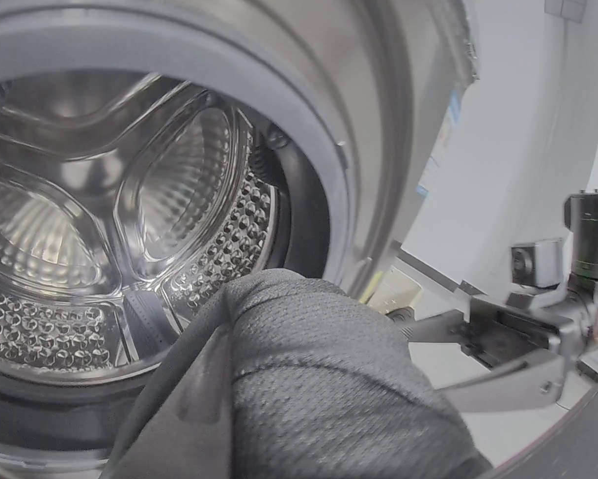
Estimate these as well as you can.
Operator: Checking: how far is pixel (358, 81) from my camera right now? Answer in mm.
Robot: Pixel (358, 81) is at a depth of 130 mm.
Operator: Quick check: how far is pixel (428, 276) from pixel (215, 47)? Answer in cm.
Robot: From pixel (428, 276) to pixel (215, 47) it is 257.6 cm.
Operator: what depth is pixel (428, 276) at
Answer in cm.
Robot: Measured from the camera, pixel (428, 276) is 230.1 cm away.
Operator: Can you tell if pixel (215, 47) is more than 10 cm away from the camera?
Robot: No.
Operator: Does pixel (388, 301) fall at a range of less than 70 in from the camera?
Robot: Yes.
